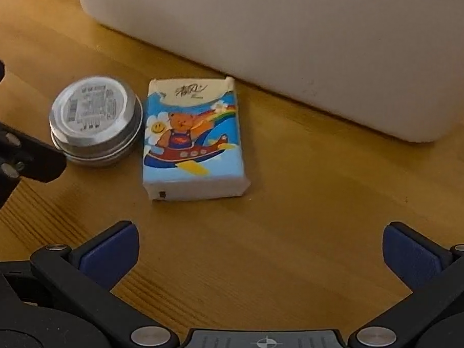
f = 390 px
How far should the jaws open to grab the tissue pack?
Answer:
Approx. 1.9 inches.
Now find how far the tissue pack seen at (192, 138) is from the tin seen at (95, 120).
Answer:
Approx. 2.1 inches.
